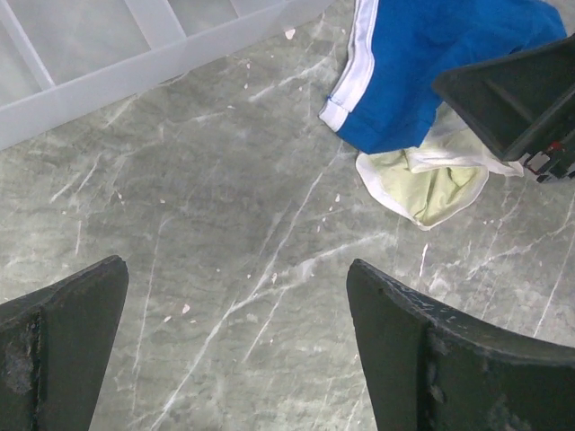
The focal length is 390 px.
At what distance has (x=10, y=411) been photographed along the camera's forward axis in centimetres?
7.2

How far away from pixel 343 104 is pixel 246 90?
3.02 inches

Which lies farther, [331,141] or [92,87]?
[331,141]

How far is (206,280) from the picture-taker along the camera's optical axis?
257 mm

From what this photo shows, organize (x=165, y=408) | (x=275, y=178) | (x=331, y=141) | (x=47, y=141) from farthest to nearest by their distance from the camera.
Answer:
1. (x=331, y=141)
2. (x=275, y=178)
3. (x=165, y=408)
4. (x=47, y=141)

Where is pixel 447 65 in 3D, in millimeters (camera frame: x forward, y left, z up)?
(299, -118, 112)

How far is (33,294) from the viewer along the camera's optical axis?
9.6cm

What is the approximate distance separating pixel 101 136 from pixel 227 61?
105 mm

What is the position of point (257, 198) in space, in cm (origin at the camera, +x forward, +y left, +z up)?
(28.0, 2.2, 1.2)

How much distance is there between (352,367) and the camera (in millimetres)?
308

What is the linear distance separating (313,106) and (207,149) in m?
0.10

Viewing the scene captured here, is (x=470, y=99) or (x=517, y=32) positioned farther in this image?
(x=517, y=32)

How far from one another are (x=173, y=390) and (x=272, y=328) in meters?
0.08

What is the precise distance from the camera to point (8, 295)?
0.20 metres

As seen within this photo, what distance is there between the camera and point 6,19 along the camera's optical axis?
0.678 feet

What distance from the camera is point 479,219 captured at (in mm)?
392

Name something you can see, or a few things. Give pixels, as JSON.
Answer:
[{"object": "clear compartment tray", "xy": [50, 100]}]

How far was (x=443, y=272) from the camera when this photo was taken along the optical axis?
36.3cm
